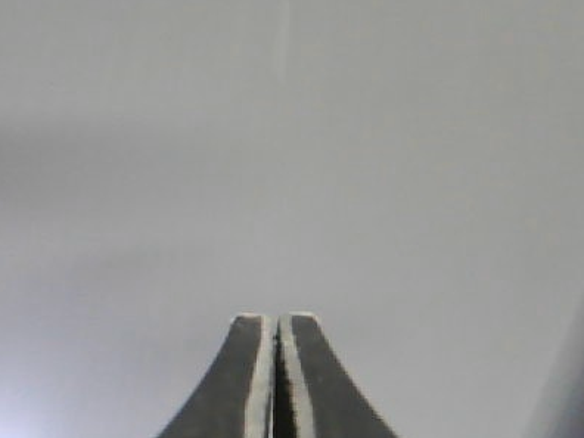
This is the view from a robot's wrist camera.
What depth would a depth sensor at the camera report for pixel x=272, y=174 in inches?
about 9.3 inches

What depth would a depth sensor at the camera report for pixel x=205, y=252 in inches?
about 9.7 inches

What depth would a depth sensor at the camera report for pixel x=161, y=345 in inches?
about 10.5 inches

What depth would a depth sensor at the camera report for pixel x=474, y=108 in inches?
about 9.2 inches

